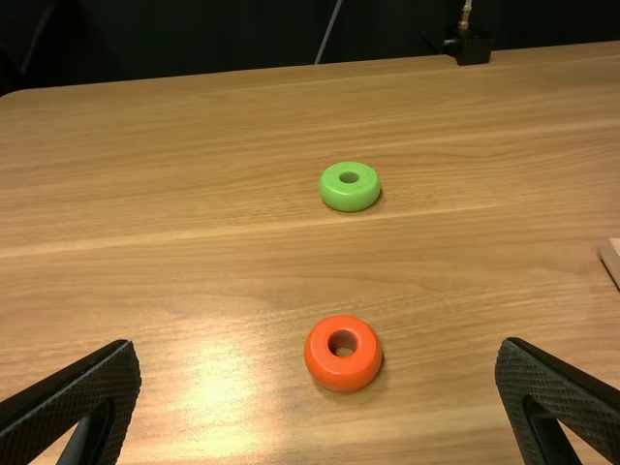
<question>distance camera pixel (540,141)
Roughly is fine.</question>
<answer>15 inches, roughly.</answer>
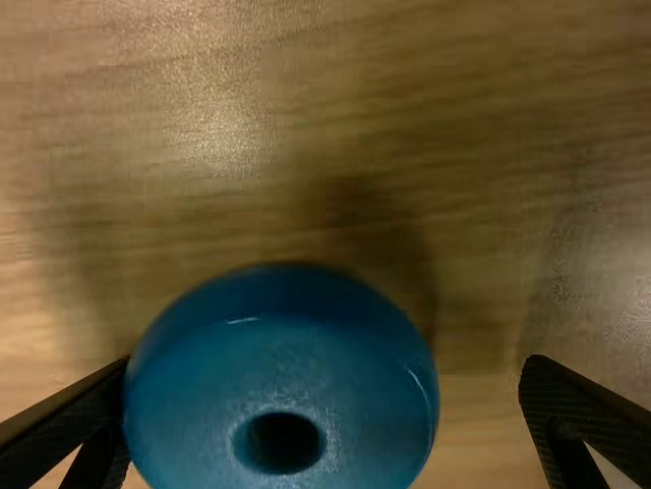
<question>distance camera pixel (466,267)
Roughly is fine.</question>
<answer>3 inches, roughly.</answer>
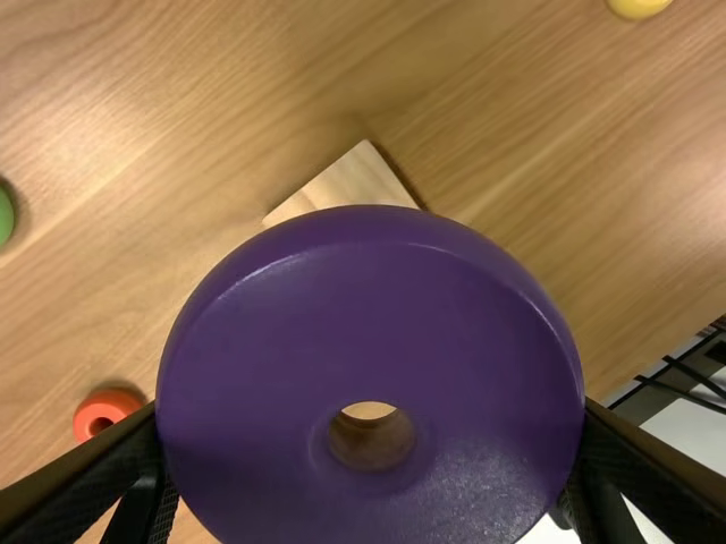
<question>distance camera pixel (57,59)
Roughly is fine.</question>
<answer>10 inches, roughly.</answer>
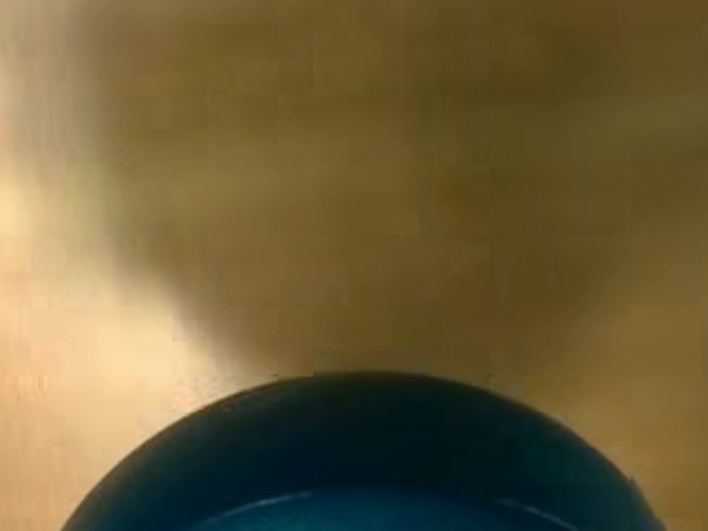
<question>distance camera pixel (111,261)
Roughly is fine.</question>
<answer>5 inches, roughly.</answer>
